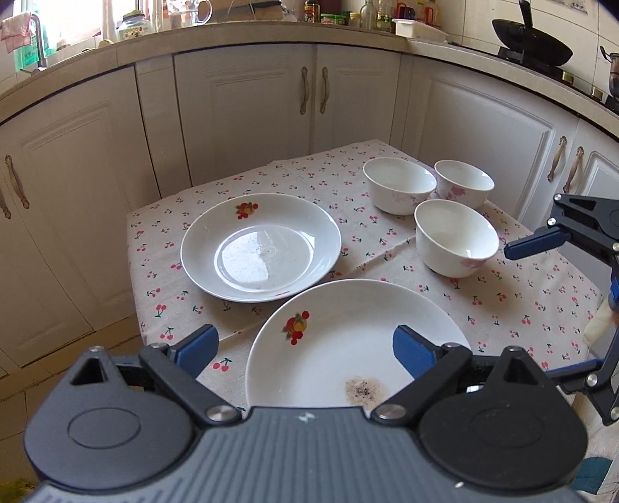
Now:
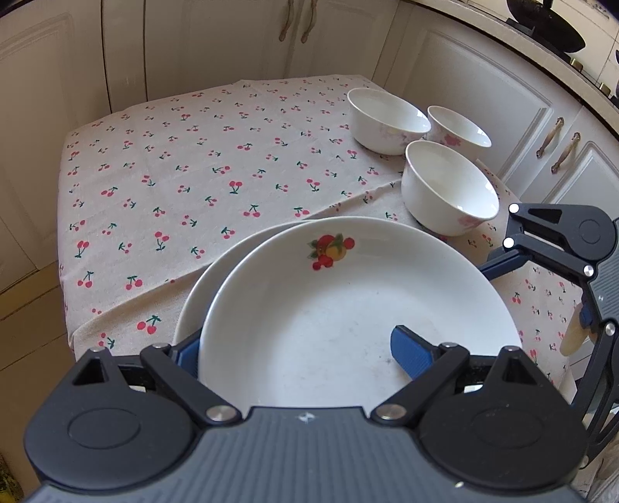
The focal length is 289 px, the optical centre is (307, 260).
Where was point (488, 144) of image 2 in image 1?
[491, 186]
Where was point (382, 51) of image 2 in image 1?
[394, 107]
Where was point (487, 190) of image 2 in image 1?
[490, 231]
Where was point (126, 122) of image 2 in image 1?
[181, 205]
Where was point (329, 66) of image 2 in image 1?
[349, 130]
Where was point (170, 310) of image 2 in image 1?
[238, 354]
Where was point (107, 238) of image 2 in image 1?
[181, 302]
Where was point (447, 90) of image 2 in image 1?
[458, 134]
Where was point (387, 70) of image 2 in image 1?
[402, 124]
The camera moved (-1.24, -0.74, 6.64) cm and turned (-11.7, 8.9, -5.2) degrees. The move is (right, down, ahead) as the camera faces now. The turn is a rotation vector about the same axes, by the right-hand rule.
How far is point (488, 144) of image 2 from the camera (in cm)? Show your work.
Match in image 1: (491, 186)
Lens distortion: too large to triangulate
Depth by eye ≈ 33.8 cm
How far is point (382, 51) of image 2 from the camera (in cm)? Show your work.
Match in image 1: (394, 107)
Lens distortion: too large to triangulate
Depth by eye ≈ 77.2 cm
